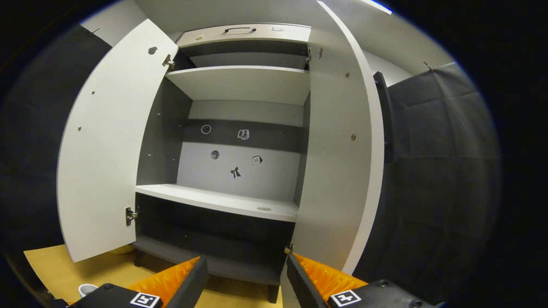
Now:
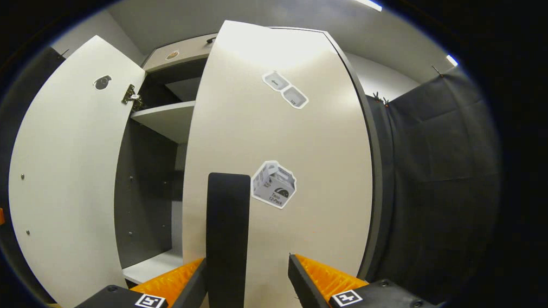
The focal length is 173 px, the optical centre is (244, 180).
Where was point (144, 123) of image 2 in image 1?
[173, 81]
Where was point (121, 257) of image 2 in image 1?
[137, 175]
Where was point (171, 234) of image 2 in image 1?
[177, 169]
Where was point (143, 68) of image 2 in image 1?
[177, 44]
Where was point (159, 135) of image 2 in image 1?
[181, 91]
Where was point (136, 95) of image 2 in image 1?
[171, 61]
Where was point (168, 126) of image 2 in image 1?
[190, 85]
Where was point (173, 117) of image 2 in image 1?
[196, 78]
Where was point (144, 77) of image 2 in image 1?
[177, 50]
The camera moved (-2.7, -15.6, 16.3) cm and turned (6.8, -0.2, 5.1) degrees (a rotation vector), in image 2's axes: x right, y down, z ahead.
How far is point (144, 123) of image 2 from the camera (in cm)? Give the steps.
In image 1: (173, 81)
Lens distortion: too large to triangulate
Estimated depth: about 38.4 cm
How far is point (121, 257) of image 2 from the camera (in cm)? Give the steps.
In image 1: (137, 175)
Lens distortion: too large to triangulate
Estimated depth: about 30.8 cm
